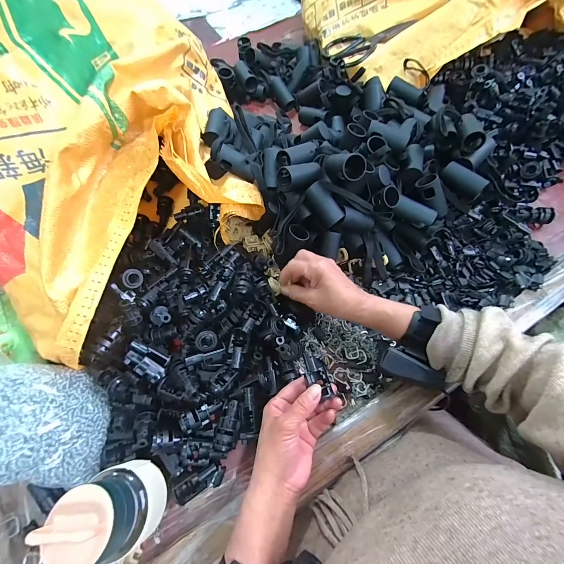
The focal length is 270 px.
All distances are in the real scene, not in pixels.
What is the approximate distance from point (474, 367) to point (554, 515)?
0.439ft

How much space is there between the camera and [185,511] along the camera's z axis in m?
0.323

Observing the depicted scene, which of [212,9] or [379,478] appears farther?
[212,9]

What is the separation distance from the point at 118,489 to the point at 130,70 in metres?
0.489

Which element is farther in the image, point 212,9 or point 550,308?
point 212,9

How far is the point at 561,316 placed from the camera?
405 mm

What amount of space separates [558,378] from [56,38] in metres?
0.788

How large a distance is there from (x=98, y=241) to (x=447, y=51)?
676mm

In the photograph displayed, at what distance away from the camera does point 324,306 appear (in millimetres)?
335

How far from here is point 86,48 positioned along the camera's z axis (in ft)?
1.494

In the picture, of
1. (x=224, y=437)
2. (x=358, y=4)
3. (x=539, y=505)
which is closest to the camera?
(x=539, y=505)

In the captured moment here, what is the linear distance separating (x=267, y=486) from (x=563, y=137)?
0.765 m

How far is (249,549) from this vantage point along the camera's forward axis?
0.240 metres

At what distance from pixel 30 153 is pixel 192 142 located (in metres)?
0.261

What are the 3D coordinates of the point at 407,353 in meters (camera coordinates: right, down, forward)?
(0.146, 0.083, 0.320)

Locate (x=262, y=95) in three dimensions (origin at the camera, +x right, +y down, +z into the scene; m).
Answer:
(-0.042, -0.406, 0.598)

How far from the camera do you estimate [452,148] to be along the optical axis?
0.428 metres

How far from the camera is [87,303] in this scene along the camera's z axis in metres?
0.304

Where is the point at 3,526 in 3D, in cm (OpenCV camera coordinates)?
(-29.7, 26.2, 29.3)

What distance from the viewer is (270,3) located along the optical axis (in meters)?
0.783

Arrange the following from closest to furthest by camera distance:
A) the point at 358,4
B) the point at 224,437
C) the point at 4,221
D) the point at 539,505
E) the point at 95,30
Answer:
the point at 539,505, the point at 224,437, the point at 4,221, the point at 95,30, the point at 358,4

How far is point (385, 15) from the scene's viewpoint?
1.921 ft

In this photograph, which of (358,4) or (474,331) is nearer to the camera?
(474,331)
